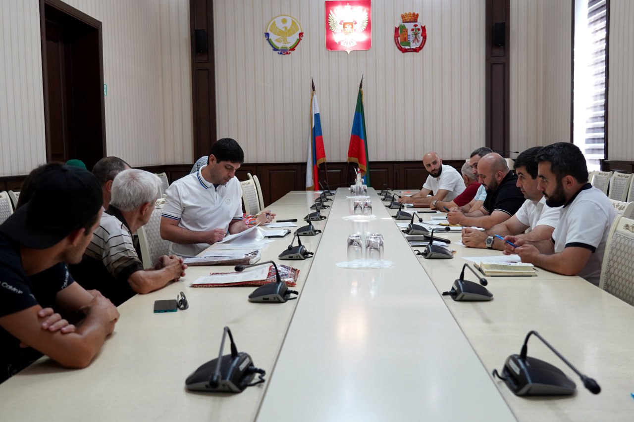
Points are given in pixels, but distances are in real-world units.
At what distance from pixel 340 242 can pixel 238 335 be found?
159cm

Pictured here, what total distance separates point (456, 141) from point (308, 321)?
7.61 metres

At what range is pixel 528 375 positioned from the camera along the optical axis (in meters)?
1.23

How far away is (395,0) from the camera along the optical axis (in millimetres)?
8805

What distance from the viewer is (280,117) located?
9070 millimetres

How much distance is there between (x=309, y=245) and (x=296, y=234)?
171mm

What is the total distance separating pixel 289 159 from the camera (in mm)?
9180

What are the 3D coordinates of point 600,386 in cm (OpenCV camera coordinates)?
(60, 37, 125)

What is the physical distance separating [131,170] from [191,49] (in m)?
7.04

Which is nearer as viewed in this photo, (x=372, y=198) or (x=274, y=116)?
(x=372, y=198)

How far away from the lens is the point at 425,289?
6.95ft

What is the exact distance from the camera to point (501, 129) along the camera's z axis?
8.84 m

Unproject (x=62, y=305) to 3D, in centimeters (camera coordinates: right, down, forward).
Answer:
(-73, 27, 171)

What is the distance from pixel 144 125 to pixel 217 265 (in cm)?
614

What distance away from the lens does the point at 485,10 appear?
344 inches

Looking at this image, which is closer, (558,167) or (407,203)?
(558,167)

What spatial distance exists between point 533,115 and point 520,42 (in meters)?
1.08

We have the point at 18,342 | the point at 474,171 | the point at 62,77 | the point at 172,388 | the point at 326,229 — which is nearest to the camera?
the point at 172,388

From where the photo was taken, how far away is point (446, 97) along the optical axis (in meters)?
8.90

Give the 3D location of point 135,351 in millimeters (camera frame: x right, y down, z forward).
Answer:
(-471, 366, 1541)

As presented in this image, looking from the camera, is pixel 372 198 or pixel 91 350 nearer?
pixel 91 350

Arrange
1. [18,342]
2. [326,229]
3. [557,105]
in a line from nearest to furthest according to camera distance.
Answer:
[18,342] → [326,229] → [557,105]

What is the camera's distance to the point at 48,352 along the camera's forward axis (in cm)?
139
